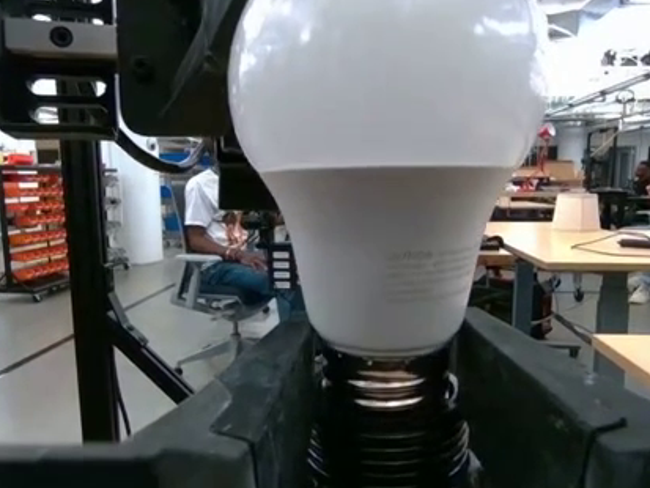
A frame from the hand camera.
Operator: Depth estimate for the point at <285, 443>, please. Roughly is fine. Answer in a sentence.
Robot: The z-distance from the camera to the point at <285, 443> is 8cm.
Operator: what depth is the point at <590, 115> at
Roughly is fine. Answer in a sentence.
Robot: The depth of the point at <590, 115> is 448cm.
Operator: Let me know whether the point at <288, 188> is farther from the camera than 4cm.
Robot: Yes
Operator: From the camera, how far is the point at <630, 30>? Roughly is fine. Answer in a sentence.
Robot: Measured from the camera, the point at <630, 30> is 419cm away.
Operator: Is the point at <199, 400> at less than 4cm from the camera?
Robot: No
